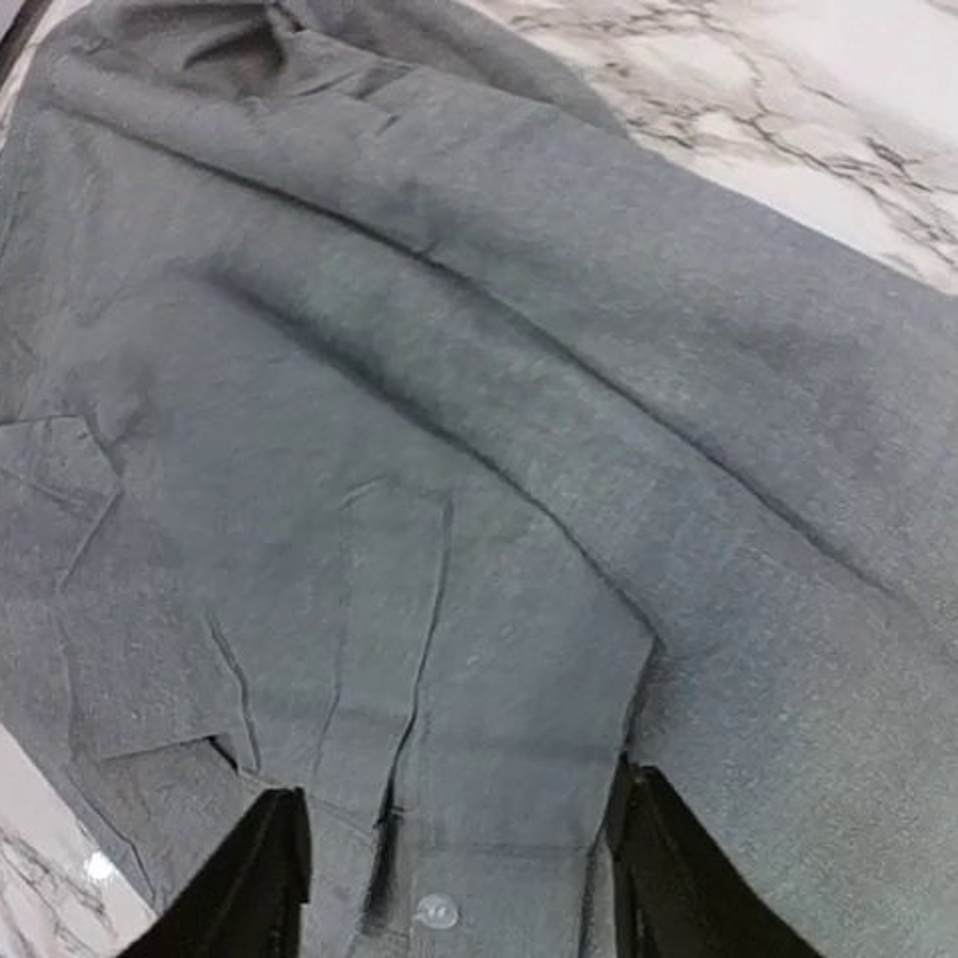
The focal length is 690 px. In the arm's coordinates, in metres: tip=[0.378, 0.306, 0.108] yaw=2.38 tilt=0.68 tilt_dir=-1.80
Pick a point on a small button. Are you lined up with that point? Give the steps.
Small button: at (436, 913)
Where the gripper would land if lowered vertically: (558, 709)
Offset right in the picture: about -0.033 m
Offset up in the picture: about -0.064 m
Picture right, in the arm's axes = (cos(yaw), sin(yaw)) = (cos(2.38), sin(2.38)) = (-0.724, 0.690)
Picture up, in the arm's axes = (-sin(yaw), cos(yaw)) = (-0.690, -0.724)
Move = offset right * picture right + offset up * picture up = -0.033 * (-0.724, 0.690) + (-0.064) * (-0.690, -0.724) = (0.068, 0.024) m
Target = tip + move = (0.378, 0.306) + (0.068, 0.024) = (0.446, 0.330) m
Distance to move = sqrt(0.068^2 + 0.024^2) = 0.072 m
Lined up (within 0.02 m)? 0.072 >= 0.02, so no
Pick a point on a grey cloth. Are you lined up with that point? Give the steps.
Grey cloth: at (368, 440)
Where the gripper would land if lowered vertically: (558, 709)
Offset right in the picture: about -0.051 m
Offset up in the picture: about 0.073 m
Picture right, in the arm's axes = (cos(yaw), sin(yaw)) = (cos(2.38), sin(2.38)) = (-0.724, 0.690)
Picture up, in the arm's axes = (-sin(yaw), cos(yaw)) = (-0.690, -0.724)
Move = offset right * picture right + offset up * picture up = -0.051 * (-0.724, 0.690) + 0.073 * (-0.690, -0.724) = (-0.013, -0.088) m
Target = tip + move = (0.378, 0.306) + (-0.013, -0.088) = (0.365, 0.218) m
Distance to move = sqrt((-0.013)^2 + (-0.088)^2) = 0.089 m
Lined up (within 0.02 m)? 0.089 >= 0.02, so no
